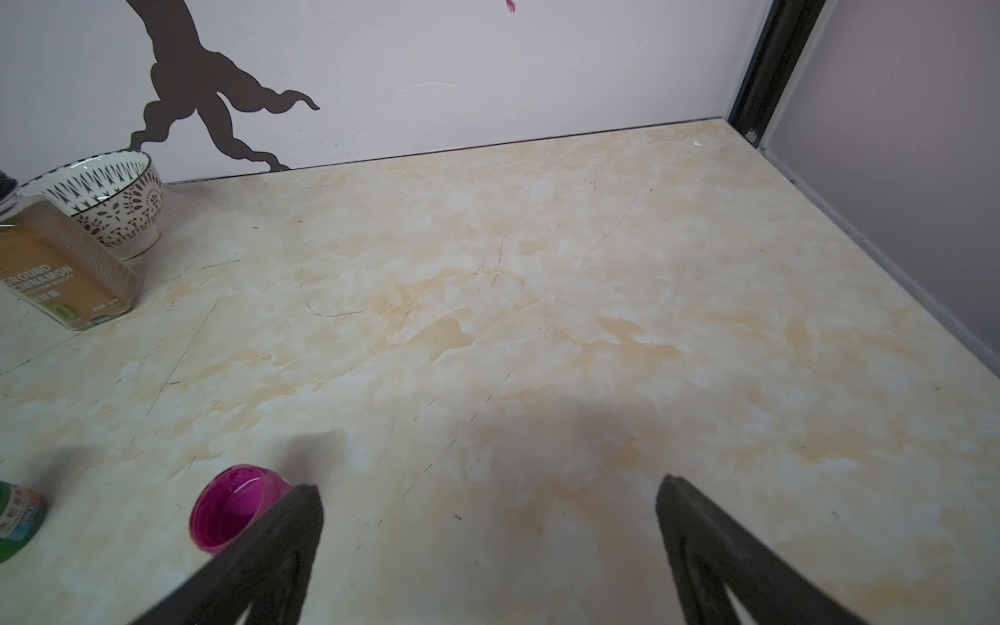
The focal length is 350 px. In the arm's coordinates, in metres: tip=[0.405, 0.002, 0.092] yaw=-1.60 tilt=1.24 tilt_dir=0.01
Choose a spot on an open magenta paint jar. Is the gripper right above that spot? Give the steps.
Open magenta paint jar: pixel (237, 506)
Going straight down, the gripper lands at: (506, 562)
Error right in the picture ~ -0.118 m
Error up in the picture ~ 0.017 m
Picture right, in the arm's axes = (cos(yaw), sin(yaw)) = (cos(-1.60), sin(-1.60)) = (-0.029, -1.000)
Picture up, in the arm's axes = (-sin(yaw), cos(yaw)) = (1.000, -0.029)
Move = error right * picture right + error up * picture up = -0.118 * (-0.029, -1.000) + 0.017 * (1.000, -0.029) = (0.020, 0.118) m
New position = tip + move = (0.405, 0.002) + (0.020, 0.118) = (0.425, 0.120) m
Length of the move = sqrt(0.020**2 + 0.118**2) = 0.120 m
Lined up (within 0.02 m)? 0.120 >= 0.02, so no
